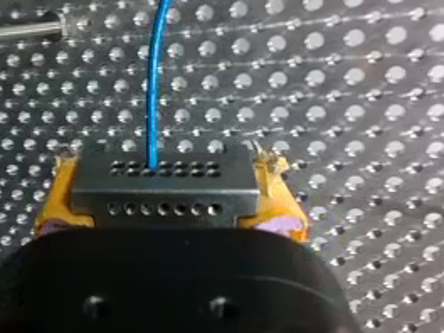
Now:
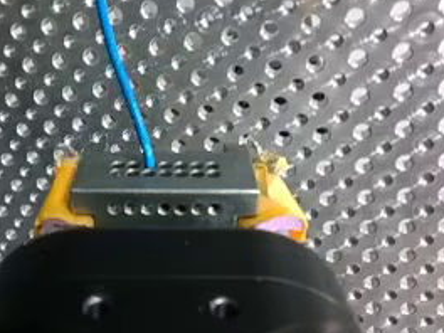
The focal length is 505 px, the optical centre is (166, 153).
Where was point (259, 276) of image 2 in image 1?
on the gripper
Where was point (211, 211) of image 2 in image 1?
moved
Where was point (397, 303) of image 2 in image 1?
out of view
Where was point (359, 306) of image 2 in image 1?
out of view
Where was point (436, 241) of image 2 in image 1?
out of view
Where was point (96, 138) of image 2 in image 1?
hidden
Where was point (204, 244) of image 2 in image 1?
on the gripper
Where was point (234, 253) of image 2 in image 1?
on the gripper
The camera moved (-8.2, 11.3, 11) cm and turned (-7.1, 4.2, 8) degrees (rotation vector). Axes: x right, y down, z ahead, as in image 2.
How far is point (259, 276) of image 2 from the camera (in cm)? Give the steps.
Match in image 1: it moves with the camera, so can't triangulate
Depth by eye ≈ 7.8 cm
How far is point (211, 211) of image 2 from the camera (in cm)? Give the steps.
Match in image 1: it moved, so can't triangulate
Depth by eye ≈ 11.2 cm
